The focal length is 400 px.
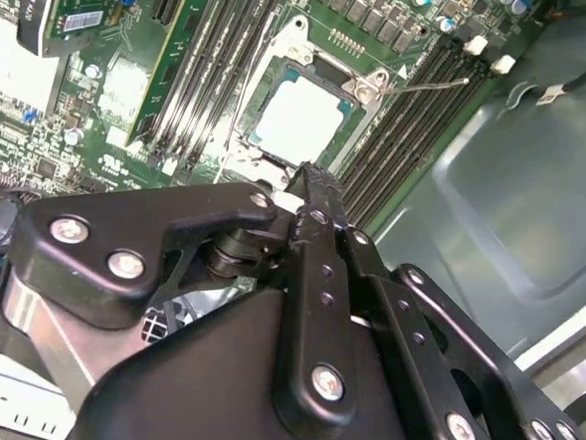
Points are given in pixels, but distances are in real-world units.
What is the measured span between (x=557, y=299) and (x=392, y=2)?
0.167 metres

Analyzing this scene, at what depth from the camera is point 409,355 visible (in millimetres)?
78

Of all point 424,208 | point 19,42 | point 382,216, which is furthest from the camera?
point 382,216

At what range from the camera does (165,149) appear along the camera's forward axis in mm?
244

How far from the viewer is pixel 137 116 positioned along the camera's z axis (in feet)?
0.691

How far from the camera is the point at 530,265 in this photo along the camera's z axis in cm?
16.4

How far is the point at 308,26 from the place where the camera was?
0.216m

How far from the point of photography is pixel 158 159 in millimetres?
239

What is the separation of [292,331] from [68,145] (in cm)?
24.3

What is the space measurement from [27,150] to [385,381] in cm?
27.3

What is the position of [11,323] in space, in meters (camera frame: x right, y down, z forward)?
(-0.051, 0.019, 0.071)

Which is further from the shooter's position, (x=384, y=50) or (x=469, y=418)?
(x=384, y=50)

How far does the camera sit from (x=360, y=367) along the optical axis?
78 mm

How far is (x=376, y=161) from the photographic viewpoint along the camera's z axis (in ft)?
0.841

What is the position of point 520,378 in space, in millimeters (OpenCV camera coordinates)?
(55, 38, 95)

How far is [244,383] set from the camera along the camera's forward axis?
63 millimetres

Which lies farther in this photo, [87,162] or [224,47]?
[87,162]

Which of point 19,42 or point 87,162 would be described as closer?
point 19,42

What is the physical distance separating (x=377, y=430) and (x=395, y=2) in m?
0.214

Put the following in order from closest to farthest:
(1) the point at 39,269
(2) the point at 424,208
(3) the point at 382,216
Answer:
(1) the point at 39,269, (2) the point at 424,208, (3) the point at 382,216

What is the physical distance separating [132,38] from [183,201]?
0.563 feet

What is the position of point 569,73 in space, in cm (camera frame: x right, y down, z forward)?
(13.4, -7.1, 19.0)

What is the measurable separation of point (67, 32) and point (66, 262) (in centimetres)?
14.8
